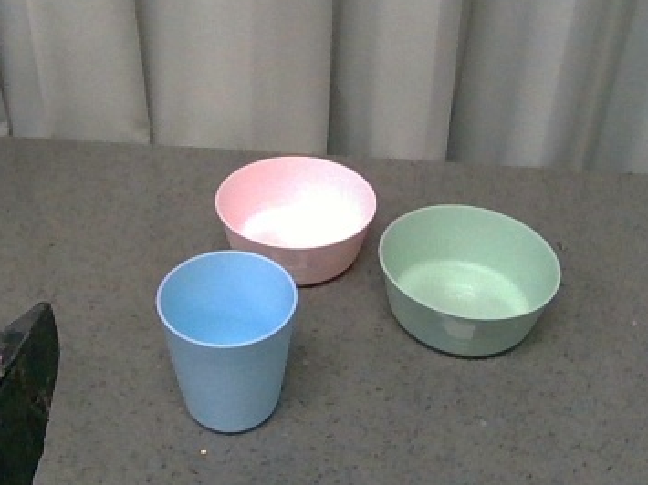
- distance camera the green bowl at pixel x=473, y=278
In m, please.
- 0.532m.
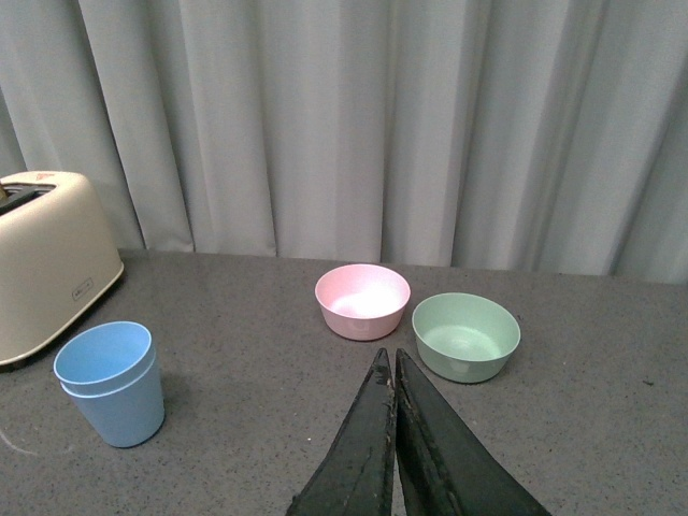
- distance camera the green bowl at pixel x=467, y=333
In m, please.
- 0.531m.
